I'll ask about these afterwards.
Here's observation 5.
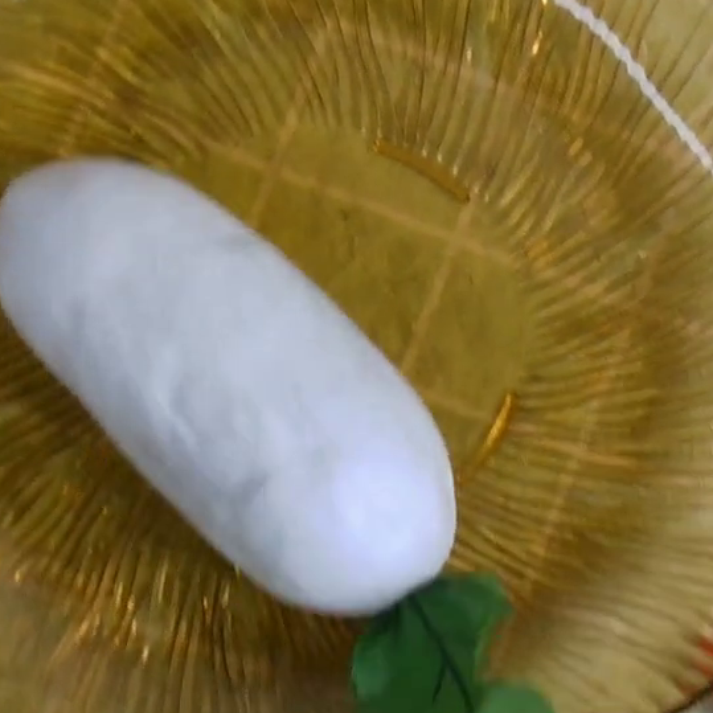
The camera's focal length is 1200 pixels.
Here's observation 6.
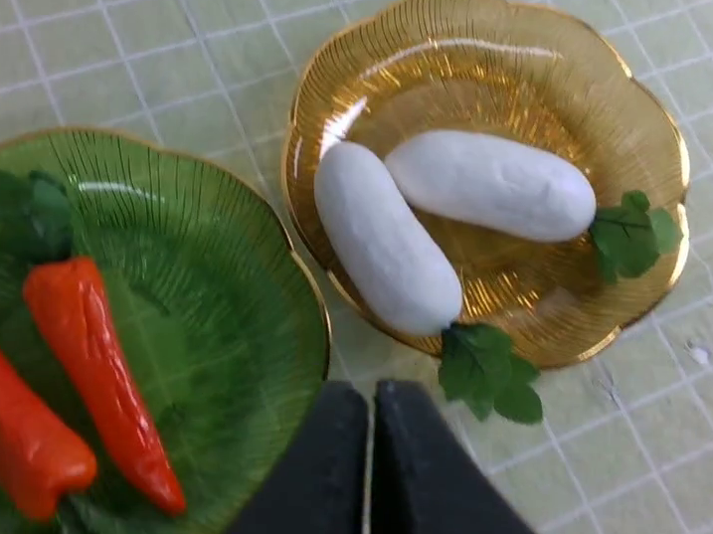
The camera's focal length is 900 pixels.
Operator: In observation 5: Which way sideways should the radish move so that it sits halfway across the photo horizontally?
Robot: Right.
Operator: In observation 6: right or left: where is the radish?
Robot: Right.
